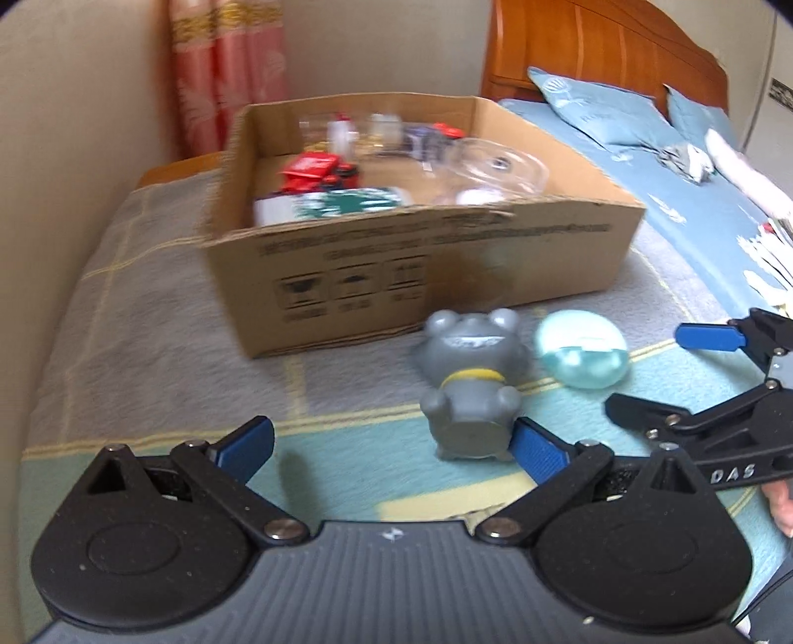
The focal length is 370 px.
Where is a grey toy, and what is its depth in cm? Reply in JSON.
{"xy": [475, 358], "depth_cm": 15.1}
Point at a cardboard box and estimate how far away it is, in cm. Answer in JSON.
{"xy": [351, 278], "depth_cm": 16.4}
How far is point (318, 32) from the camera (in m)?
0.90
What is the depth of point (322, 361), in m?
0.19
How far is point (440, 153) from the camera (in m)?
0.32
